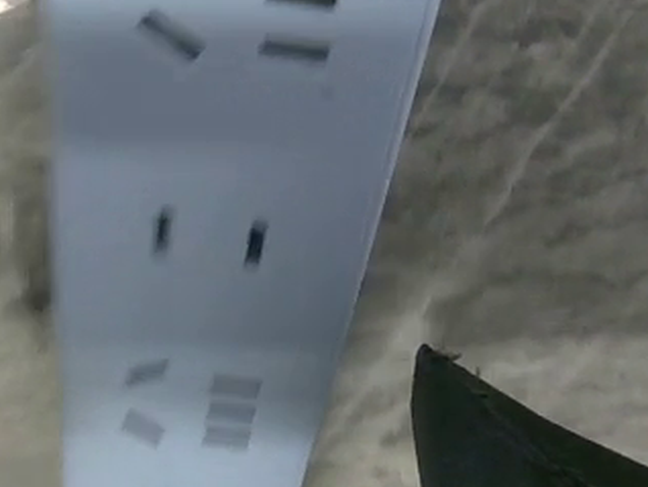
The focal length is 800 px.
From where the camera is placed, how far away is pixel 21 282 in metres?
0.149

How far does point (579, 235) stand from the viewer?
0.470ft

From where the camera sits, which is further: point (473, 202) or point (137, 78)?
point (473, 202)

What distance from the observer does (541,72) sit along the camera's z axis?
0.125m

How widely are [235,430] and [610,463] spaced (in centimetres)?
6.1

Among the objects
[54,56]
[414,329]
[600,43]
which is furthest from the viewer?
[414,329]

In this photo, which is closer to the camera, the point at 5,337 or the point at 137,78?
the point at 137,78

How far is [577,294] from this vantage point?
15.1 centimetres

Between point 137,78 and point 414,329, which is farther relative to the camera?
point 414,329

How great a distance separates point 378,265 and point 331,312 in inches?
1.24

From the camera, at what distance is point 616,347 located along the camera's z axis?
0.159 m

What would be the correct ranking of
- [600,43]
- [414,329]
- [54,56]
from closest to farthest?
[54,56]
[600,43]
[414,329]

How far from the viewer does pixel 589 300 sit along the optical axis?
15.2 centimetres

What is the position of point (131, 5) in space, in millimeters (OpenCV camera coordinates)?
(-22, -27, 89)

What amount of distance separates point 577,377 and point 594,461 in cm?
7.1

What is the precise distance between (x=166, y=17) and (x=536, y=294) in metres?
0.090

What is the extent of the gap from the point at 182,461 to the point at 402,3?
0.087 metres

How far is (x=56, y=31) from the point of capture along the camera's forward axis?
0.091 meters

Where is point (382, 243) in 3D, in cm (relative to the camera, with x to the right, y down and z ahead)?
(1.0, 0.0, 14.4)

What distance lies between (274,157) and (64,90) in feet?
0.089

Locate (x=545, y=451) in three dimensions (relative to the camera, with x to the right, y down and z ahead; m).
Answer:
(0.026, 0.025, 0.097)

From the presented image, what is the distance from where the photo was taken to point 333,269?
0.369 feet

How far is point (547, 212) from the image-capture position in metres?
0.140
